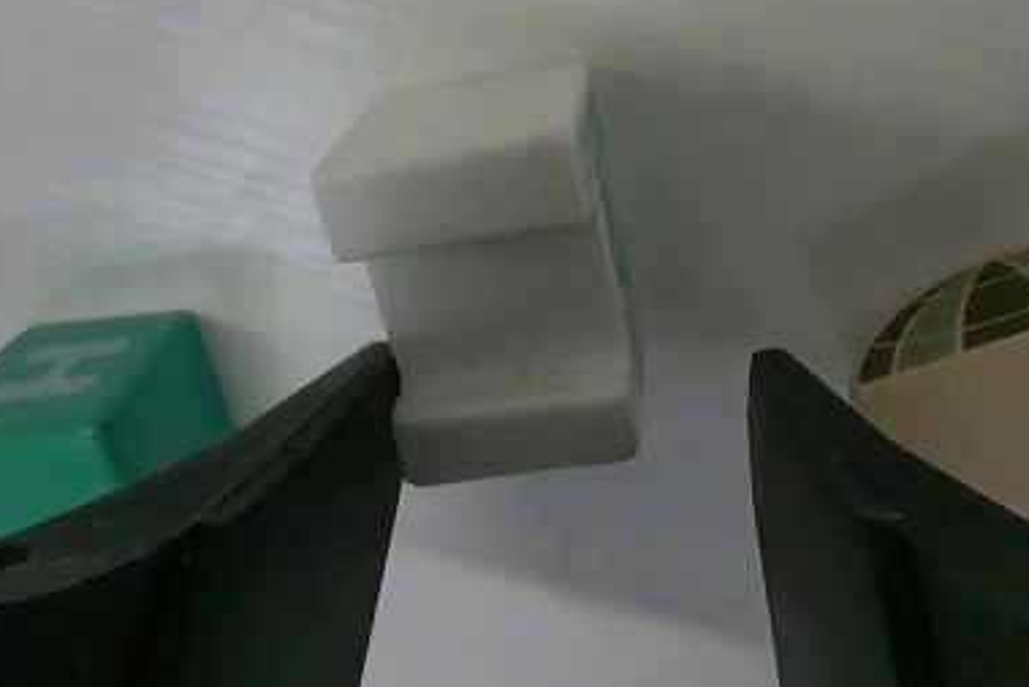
**Question:** I'm about to grab the white notched block at (462, 188). How wide is it?
**Answer:** 3.1 cm

**Question:** Whats the length of the white notched block at (462, 188)
**Answer:** 5.0 cm

**Question:** Checking: how far is the white notched block at (462, 188) from the small green cube at (82, 408)?
**Answer:** 6.2 cm

